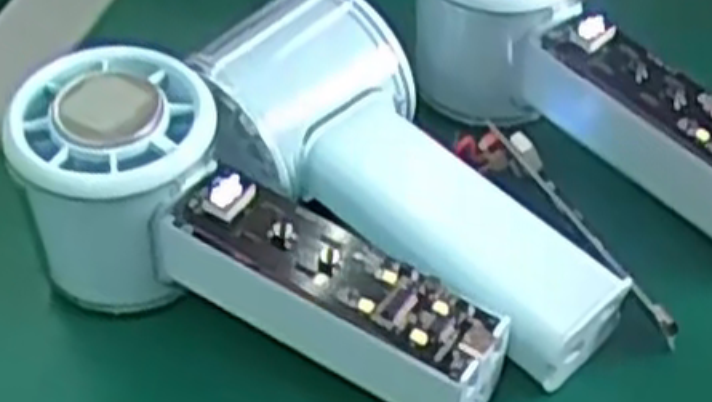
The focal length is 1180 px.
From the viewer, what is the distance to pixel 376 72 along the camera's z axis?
367mm

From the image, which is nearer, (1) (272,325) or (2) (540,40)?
(1) (272,325)

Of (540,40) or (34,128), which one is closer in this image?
(34,128)

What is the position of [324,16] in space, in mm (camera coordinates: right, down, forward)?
(-10, -57, 365)

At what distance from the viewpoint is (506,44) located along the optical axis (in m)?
0.376

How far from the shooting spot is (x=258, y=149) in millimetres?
347

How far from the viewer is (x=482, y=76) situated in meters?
0.389

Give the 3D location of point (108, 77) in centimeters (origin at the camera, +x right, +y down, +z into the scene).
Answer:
(-7.0, -3.5, 33.8)

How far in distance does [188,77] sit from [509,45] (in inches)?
4.09

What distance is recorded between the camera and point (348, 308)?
0.307 m

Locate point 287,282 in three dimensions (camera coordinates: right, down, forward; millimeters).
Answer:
(-18, 22, 315)

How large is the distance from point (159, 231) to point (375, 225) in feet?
0.202

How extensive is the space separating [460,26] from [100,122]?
4.60 inches

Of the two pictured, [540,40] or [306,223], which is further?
[540,40]

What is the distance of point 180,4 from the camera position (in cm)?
50.5

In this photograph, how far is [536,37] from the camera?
371mm

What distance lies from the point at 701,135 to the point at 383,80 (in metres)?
0.097

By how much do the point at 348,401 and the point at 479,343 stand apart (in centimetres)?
5.0

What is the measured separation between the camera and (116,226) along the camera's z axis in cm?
33.3

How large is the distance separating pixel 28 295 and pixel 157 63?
0.084m

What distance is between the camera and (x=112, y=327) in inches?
14.28
